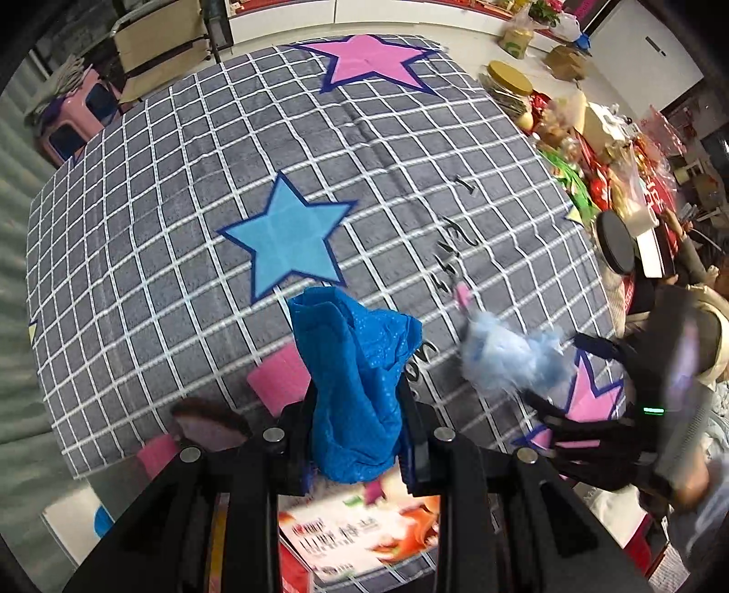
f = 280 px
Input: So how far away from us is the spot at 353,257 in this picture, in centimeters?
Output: 25.7
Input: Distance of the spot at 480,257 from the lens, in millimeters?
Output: 271
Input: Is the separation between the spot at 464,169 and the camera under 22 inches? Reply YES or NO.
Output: YES.
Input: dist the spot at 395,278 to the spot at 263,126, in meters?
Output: 0.237
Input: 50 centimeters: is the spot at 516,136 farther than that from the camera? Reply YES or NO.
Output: NO.
